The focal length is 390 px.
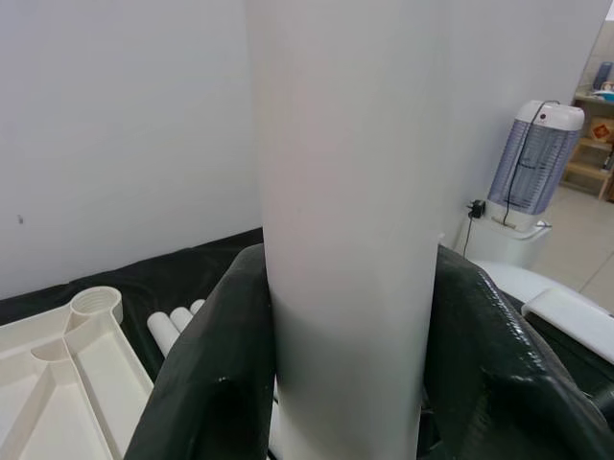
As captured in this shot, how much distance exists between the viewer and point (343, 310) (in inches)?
2.55

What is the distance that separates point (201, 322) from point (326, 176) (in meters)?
0.03

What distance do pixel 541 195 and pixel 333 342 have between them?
1.24m

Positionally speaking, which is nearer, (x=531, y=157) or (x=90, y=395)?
(x=90, y=395)

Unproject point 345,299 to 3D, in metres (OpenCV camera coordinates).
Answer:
(0.006, 0.011, 0.064)

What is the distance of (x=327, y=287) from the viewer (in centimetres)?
6.4

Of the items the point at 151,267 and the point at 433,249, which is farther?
the point at 151,267

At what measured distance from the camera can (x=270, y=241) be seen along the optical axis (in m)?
0.07

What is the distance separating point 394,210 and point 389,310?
0.02 m

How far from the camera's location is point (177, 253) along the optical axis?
635 mm

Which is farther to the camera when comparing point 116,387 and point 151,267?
point 151,267

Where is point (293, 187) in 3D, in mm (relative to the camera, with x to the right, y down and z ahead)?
(-3, -7, 62)

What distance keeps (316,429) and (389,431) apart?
1.5 cm

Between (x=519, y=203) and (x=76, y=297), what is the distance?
3.755 ft

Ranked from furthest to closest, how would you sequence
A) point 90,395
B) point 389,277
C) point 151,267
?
point 151,267 → point 90,395 → point 389,277

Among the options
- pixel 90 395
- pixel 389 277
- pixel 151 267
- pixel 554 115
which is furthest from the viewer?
pixel 554 115

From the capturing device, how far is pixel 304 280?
65 millimetres

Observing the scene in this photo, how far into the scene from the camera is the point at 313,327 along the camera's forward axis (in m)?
0.07

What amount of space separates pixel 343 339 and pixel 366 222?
0.070 ft

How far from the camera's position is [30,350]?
395 millimetres

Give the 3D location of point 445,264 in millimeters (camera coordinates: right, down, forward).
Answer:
(27, 7, 76)

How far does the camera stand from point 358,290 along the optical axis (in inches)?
2.49

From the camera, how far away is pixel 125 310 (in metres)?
0.49
